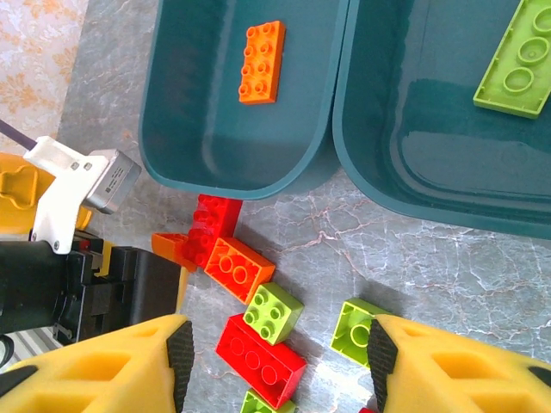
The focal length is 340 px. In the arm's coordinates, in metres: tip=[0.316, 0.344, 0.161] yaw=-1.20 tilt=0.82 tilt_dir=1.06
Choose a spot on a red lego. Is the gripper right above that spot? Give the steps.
Red lego: pixel (217, 214)
Going straight down, the gripper lands at: (406, 286)
Offset right in the picture ≈ -0.141 m
Offset up in the picture ≈ 0.052 m
Picture right, in the arm's axes = (cos(yaw), sin(yaw)) = (cos(-1.20), sin(-1.20)) = (0.362, -0.932)
Picture up, in the arm's axes = (-sin(yaw), cos(yaw)) = (0.932, 0.362)
Move = offset right × picture right + offset up × picture up = -0.141 × (0.362, -0.932) + 0.052 × (0.932, 0.362) = (-0.003, 0.150) m
New position = tip + move = (0.316, 0.344) + (-0.003, 0.150) = (0.313, 0.494) m
Distance to move = √((-0.003)² + 0.150²) = 0.150 m
Lined up (within 0.02 m)? 0.150 ≥ 0.02, so no
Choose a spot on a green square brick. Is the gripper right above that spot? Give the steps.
Green square brick: pixel (251, 399)
Going straight down, the gripper lands at: (406, 286)
Offset right in the picture ≈ -0.104 m
Offset up in the picture ≈ -0.082 m
Picture right, in the arm's axes = (cos(yaw), sin(yaw)) = (cos(-1.20), sin(-1.20)) = (0.362, -0.932)
Picture up, in the arm's axes = (-sin(yaw), cos(yaw)) = (0.932, 0.362)
Move = offset right × picture right + offset up × picture up = -0.104 × (0.362, -0.932) + (-0.082) × (0.932, 0.362) = (-0.114, 0.067) m
New position = tip + move = (0.316, 0.344) + (-0.114, 0.067) = (0.202, 0.411) m
Distance to move = √((-0.114)² + 0.067²) = 0.132 m
Lined up (within 0.02 m)? 0.132 ≥ 0.02, so no
